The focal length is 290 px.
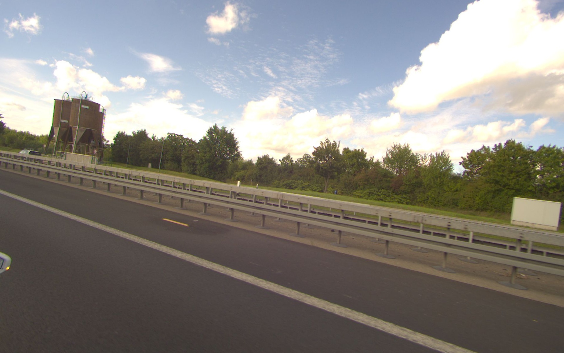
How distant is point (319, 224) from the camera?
26.8 ft

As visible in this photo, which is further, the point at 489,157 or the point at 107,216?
the point at 489,157

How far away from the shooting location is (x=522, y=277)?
23.6 ft

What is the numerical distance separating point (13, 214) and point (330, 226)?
771 cm

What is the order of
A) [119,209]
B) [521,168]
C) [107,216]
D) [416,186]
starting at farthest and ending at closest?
[416,186] → [521,168] → [119,209] → [107,216]

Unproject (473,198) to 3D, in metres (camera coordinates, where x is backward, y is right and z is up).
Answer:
(-43.17, 28.40, -1.99)

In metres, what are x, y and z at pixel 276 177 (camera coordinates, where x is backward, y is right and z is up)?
(-78.49, -1.91, 1.82)

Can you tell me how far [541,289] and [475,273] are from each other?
4.00 feet

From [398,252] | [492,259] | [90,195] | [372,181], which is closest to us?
[492,259]

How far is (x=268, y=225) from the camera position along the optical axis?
10.3 metres

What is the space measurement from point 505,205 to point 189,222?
46.1 m

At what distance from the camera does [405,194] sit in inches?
2010

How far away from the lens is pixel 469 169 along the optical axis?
156 ft

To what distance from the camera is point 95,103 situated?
76.5 m

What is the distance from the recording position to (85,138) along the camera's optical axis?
77.0 m

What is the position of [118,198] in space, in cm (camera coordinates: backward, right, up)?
(-1217, -691, -58)

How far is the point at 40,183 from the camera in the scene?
46.4 feet

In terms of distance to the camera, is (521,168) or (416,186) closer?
(521,168)

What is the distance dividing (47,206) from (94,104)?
83.1m

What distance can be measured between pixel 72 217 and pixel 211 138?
5664 cm

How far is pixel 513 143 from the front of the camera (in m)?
42.1

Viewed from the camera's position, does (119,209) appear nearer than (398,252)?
No

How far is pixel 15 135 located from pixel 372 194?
85590mm
